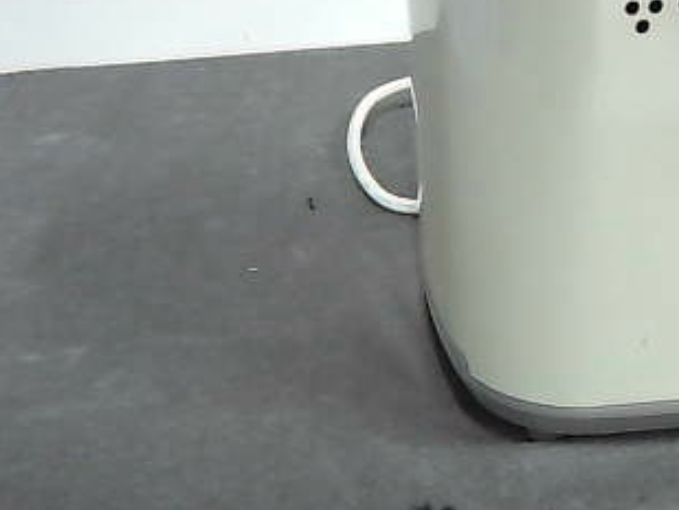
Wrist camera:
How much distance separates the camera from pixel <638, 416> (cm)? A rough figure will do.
31 cm

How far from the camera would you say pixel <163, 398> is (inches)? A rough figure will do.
15 in

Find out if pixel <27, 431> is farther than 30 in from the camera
No

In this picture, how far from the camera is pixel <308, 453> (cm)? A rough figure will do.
34 cm

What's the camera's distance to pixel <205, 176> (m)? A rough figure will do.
0.56 m

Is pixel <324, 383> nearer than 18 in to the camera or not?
Yes

